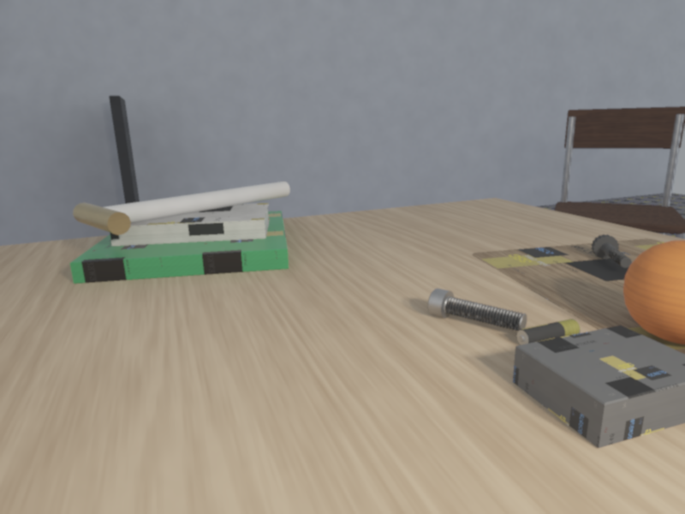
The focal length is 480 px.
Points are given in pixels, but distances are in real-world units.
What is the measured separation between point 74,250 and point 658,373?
71.1cm

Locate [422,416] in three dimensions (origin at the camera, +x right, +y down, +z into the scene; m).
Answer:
(0.048, 0.096, 0.289)

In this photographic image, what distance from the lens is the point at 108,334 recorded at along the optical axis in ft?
1.358

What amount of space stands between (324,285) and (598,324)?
263mm

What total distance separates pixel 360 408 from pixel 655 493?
15.5cm

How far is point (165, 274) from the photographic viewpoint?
56.0 centimetres

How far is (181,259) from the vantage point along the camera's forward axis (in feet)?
1.833

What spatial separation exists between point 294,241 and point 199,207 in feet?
0.468

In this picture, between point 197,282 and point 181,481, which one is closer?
point 181,481

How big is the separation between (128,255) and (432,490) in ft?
1.497

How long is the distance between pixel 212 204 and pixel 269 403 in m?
0.441

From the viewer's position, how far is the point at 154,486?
0.239 metres

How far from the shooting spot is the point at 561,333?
0.373 metres

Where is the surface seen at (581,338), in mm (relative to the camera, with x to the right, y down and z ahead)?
(159, 54, 321)

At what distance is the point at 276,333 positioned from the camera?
0.407m

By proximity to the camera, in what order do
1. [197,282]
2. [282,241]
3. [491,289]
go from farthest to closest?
1. [282,241]
2. [197,282]
3. [491,289]

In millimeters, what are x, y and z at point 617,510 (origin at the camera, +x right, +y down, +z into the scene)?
(124, 114, 217)

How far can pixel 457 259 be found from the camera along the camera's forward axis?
23.60 inches

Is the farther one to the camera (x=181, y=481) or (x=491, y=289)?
(x=491, y=289)

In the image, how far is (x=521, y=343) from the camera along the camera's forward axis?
1.221ft

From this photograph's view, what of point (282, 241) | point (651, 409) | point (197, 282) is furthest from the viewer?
point (282, 241)

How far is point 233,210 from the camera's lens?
0.693 metres
